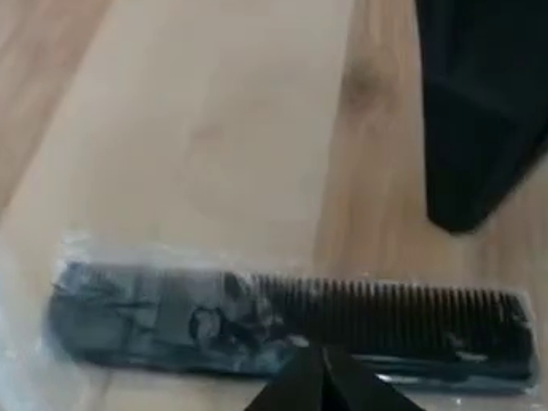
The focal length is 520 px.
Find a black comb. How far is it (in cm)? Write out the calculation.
Position in the image: (209, 322)
Opposite edges: (48, 309), (534, 345)
Size in the image = √((534 − 48)² + (345 − 309)²) = 487 px
Physical size ≈ 12.8 cm
Distance from the camera = focal length × physical size / size in the image = 520 × 12.8 / 487 = 13.7 cm
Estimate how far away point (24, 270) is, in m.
0.136
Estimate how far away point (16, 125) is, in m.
0.160
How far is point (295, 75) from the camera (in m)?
0.179
